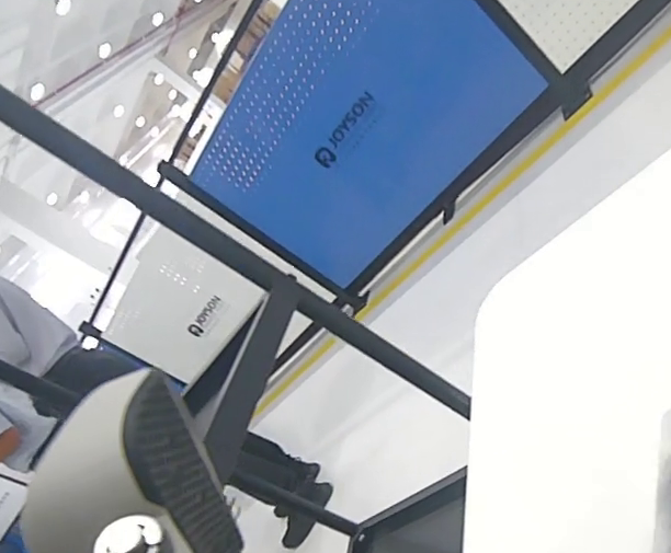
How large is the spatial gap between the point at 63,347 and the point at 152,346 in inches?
57.82

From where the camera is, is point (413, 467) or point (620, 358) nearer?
point (620, 358)

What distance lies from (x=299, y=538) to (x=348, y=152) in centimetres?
157.4

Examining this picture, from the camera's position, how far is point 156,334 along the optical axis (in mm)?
3089

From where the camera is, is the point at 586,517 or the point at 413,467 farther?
the point at 413,467

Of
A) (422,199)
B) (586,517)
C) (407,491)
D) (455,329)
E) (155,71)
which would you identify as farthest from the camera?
(155,71)

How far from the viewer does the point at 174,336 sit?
3.084 m

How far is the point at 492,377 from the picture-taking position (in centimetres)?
30.9

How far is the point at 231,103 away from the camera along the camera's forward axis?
239.2 centimetres

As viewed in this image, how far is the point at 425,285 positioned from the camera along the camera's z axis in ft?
7.490

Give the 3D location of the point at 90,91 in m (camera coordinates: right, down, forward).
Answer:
(-2.068, -1.543, 5.191)

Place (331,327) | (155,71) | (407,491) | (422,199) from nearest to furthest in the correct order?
(331,327) < (407,491) < (422,199) < (155,71)

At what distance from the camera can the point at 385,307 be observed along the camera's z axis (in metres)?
2.538

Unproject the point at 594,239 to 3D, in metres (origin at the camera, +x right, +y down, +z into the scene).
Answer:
(0.155, -0.025, 0.306)

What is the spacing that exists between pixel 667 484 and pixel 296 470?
1.921 meters

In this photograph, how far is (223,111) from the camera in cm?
241.9

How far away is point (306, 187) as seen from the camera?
2522 mm

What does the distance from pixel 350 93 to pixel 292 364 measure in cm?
156.6

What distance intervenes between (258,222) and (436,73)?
1.060 meters

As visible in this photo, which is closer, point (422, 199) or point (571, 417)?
point (571, 417)

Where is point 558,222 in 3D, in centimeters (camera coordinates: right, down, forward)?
(70.7, -18.0, 164.9)

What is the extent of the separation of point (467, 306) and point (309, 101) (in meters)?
1.066

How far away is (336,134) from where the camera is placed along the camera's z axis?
2.345 meters
